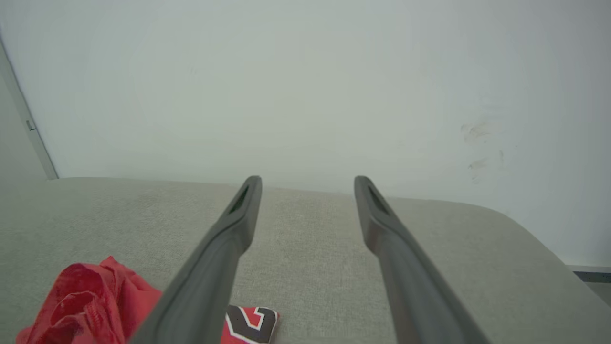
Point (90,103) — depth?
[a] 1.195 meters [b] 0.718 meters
b
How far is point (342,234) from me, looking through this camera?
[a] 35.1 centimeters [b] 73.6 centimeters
a
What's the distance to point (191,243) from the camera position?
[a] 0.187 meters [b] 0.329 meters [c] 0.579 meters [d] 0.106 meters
b
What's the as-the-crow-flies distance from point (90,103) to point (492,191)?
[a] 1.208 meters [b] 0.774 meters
a
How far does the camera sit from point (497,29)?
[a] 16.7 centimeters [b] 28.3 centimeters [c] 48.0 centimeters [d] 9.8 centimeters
c
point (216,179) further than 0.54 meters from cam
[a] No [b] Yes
b
